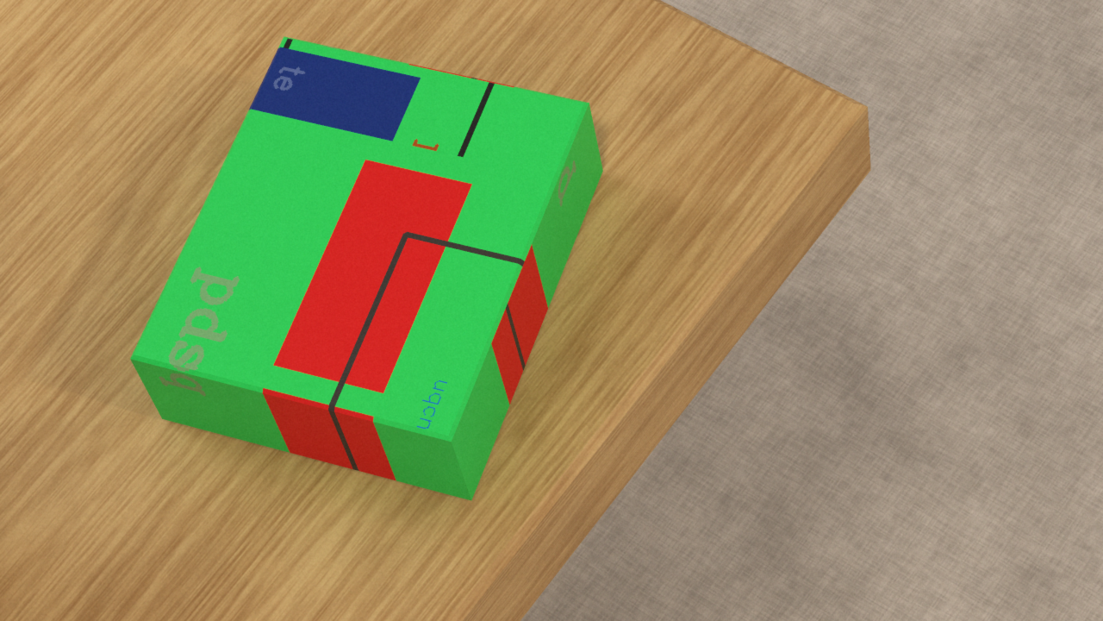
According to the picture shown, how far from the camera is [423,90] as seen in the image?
1.932 ft

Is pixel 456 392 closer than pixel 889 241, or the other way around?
pixel 456 392

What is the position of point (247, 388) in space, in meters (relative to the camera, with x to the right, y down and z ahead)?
(-0.063, 0.016, 0.557)

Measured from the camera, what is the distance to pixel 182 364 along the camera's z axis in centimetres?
56.1

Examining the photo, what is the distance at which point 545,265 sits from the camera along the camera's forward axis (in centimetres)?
57.9

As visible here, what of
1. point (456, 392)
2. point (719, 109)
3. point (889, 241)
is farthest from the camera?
point (889, 241)

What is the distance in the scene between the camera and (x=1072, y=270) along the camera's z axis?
5.372ft

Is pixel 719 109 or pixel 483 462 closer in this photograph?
pixel 483 462

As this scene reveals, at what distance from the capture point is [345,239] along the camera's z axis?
572mm

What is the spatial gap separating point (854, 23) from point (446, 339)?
48.45 inches

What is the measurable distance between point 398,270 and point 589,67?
3.29 inches

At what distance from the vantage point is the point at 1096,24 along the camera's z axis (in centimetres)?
172.7

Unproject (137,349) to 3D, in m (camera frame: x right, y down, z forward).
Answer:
(-0.087, 0.008, 0.564)

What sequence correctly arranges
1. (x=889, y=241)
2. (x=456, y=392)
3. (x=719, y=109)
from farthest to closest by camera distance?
(x=889, y=241)
(x=719, y=109)
(x=456, y=392)

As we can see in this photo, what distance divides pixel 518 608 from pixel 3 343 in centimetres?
13.1

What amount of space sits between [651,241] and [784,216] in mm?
30

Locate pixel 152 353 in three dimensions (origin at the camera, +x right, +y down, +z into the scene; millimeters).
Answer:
(-83, 9, 563)

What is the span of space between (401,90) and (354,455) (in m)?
0.082

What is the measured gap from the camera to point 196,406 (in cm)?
57.4

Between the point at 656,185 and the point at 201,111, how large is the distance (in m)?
0.110

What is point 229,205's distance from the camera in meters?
0.580

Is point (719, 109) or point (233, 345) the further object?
point (719, 109)

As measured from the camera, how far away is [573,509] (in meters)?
0.578
